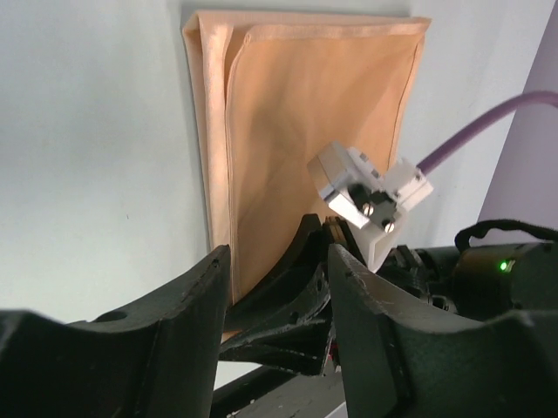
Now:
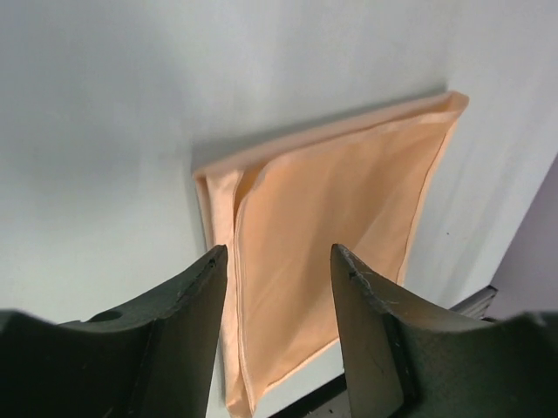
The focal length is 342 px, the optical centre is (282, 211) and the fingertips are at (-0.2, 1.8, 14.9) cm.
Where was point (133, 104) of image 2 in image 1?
out of view
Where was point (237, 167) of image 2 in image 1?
[227, 22]
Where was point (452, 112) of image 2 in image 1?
[419, 24]
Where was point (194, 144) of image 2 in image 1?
out of view
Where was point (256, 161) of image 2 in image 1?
[244, 23]
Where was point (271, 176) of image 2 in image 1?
[257, 48]
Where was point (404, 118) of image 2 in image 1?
[376, 25]
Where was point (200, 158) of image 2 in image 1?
[191, 8]
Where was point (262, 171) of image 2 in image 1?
[250, 35]
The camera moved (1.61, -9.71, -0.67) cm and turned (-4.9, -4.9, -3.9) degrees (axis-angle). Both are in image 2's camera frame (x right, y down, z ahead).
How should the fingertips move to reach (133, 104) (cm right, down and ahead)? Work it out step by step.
Match in image 1: out of view, so can't triangulate
Depth by eye ≈ 14.5 cm
Right of the camera = (x − centre x) × depth ÷ focal length = (133 − 282) × 14.5 ÷ 342 = -6.3 cm
Down from the camera = (y − centre y) × depth ÷ focal length = (104 − 211) × 14.5 ÷ 342 = -4.5 cm
From the fingertips = (right, down, depth) − fingertips = (-6.3, -4.5, 14.5) − (-0.2, 1.8, 14.9) = (-6.1, -6.3, -0.4) cm
Between the fingers? no
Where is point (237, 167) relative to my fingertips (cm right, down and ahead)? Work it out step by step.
Match in image 1: (227, 22)
Lens distortion: small
Without the rotation = (227, 22) rotated by (4.9, 4.9, 3.9) degrees = (269, -19)
Disparity in y = -19 − 167 = -186 px
Pixels from centre = -19 − 211 = -230 px
Depth = (focal length × move down − pixels from centre × move ahead) ÷ disparity = (342 × (-9.71) − (-230) × (-0.67)) ÷ (-186) = (-3320.82 − 154.1) ÷ (-186) = -3474.92 ÷ (-186) = 18.7 cm
Right of the camera = (x − centre x) × depth ÷ focal length = (237 − 282) × 18.7 ÷ 342 = -2.5 cm
Down from the camera = (y − centre y) × depth ÷ focal length = (167 − 211) × 18.7 ÷ 342 = -2.4 cm
From the fingertips = (right, down, depth) − fingertips = (-2.5, -2.4, 18.7) − (-0.2, 1.8, 14.9) = (-2.3, -4.2, 3.8) cm
Between the fingers? no
